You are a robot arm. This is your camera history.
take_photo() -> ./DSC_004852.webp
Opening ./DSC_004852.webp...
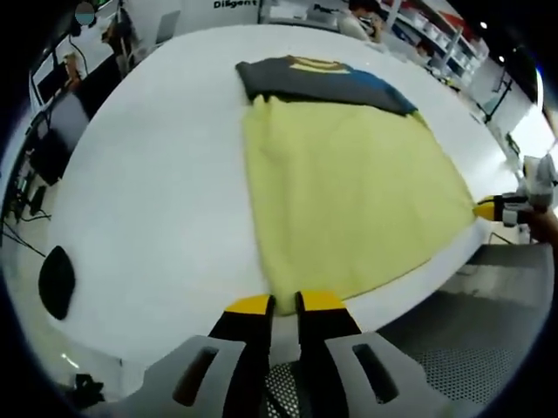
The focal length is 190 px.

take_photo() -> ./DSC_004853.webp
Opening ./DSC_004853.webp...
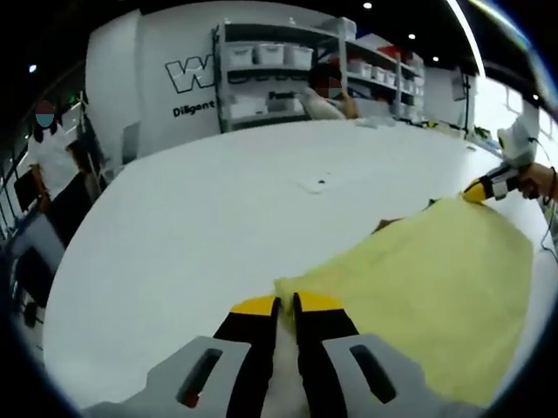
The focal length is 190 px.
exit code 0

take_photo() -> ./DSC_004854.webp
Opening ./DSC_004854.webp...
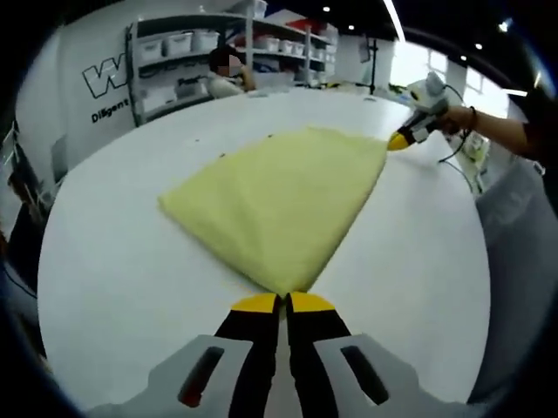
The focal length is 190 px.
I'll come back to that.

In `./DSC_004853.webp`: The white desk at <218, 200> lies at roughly 0.248m from the camera.
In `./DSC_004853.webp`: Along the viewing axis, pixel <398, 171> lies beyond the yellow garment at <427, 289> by 0.203m.
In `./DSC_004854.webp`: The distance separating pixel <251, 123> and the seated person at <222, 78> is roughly 1.090m.
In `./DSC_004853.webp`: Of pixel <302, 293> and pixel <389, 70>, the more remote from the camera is pixel <389, 70>.
